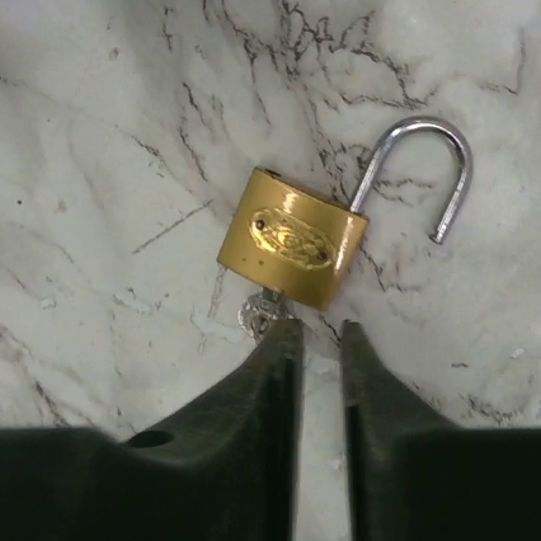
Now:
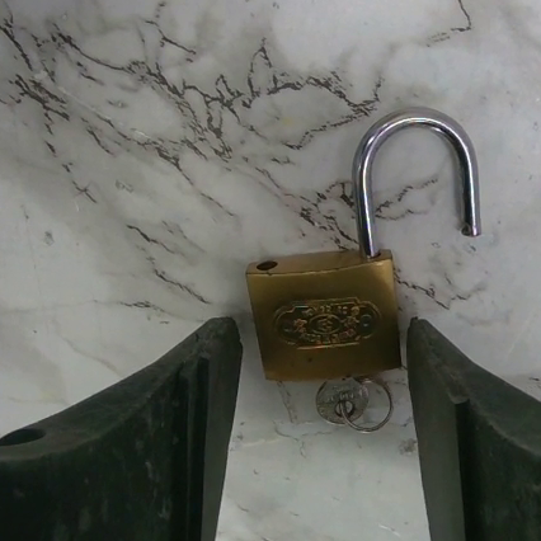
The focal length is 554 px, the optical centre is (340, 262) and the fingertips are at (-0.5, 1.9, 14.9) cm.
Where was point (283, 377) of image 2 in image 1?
[231, 265]
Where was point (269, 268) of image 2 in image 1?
[274, 174]
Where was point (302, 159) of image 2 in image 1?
[347, 113]
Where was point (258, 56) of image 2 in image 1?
[361, 21]
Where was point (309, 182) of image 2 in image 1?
[341, 133]
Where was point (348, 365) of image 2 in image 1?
[286, 284]
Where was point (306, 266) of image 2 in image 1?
[302, 189]
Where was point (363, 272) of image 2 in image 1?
[341, 218]
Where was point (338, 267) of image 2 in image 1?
[326, 202]
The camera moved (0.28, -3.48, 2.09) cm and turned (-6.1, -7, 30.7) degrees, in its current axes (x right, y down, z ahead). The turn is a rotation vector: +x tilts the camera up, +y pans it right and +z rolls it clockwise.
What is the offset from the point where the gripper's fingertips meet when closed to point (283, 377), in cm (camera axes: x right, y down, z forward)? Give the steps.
In image 1: (231, 265)
Lens distortion: small
With the camera's turn undone = (231, 265) rotated by (6.1, 7, -30.7) degrees = (298, 246)
Shift in y = 246 − 377 = -131 px
Pixels from centre = 246 − 262 = -16 px
Depth = (focal length × move down − pixels from centre × move ahead) / shift = (554 × (-3.48) − (-16) × 2.09) / (-131) = (-1927.92 − (-33.44)) / (-131) = -1894.48 / (-131) = 14.5 cm
Right of the camera = (x − centre x) × depth / focal length = (283 − 340) × 14.5 / 554 = -1.5 cm
Down from the camera = (y − centre y) × depth / focal length = (377 − 262) × 14.5 / 554 = 3.0 cm
Offset = (right, down, depth) − fingertips = (-1.5, 3.0, 14.5) − (-0.5, 1.9, 14.9) = (-1.0, 1.1, -0.4) cm
Is that point where the fingertips would close? yes
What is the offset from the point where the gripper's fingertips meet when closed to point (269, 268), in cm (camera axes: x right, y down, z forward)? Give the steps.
In image 1: (274, 174)
Lens distortion: small
With the camera's turn undone = (274, 174) rotated by (6.1, 7, -30.7) degrees = (287, 146)
Shift in y = 146 − 268 = -122 px
Pixels from centre = 146 − 262 = -116 px
Depth = (focal length × move down − pixels from centre × move ahead) / shift = (554 × (-3.48) − (-116) × 2.09) / (-122) = (-1927.92 − (-242.44)) / (-122) = -1685.48 / (-122) = 13.8 cm
Right of the camera = (x − centre x) × depth / focal length = (269 − 340) × 13.8 / 554 = -1.8 cm
Down from the camera = (y − centre y) × depth / focal length = (268 − 262) × 13.8 / 554 = 0.1 cm
Offset = (right, down, depth) − fingertips = (-1.8, 0.1, 13.8) − (-0.5, 1.9, 14.9) = (-1.3, -1.8, -1.1) cm
Is that point where the fingertips would close? no
